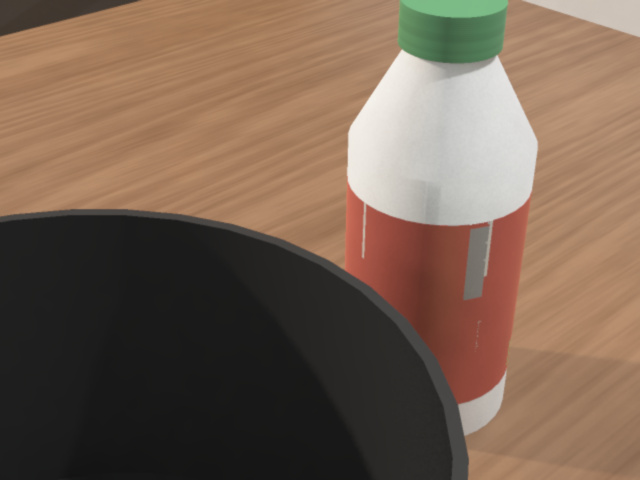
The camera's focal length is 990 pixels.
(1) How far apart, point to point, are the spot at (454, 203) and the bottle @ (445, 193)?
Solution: 4 mm
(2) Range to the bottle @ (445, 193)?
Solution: 278 mm
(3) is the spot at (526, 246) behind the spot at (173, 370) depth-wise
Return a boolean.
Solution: true
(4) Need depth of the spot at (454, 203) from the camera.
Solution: 280 mm
